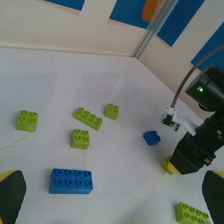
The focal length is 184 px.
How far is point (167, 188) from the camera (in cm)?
38.5
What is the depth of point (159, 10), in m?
0.787
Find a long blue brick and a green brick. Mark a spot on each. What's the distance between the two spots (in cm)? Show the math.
Long blue brick: at (71, 180), depth ≈ 27.7 cm
Green brick: at (165, 163), depth ≈ 42.3 cm
Difference in the image plane ≈ 18.8 cm
Depth difference = 42.3 - 27.7 = 14.6 cm
Total distance = sqrt(difference in the image plane^2 + depth difference^2) = sqrt(18.8^2 + 14.6^2) = 23.8 cm
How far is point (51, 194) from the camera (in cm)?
27.1
